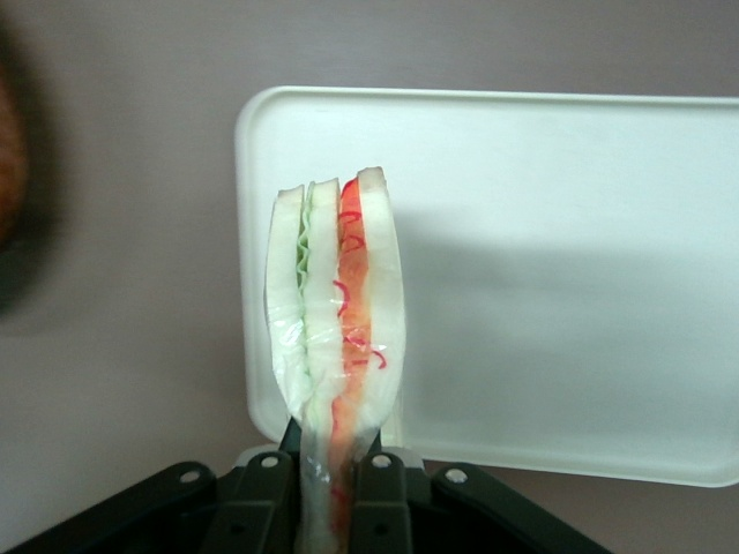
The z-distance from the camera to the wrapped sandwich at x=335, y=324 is 15cm.
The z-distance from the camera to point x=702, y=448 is 33cm.
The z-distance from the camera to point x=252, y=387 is 36cm.
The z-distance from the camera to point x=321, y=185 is 19cm.
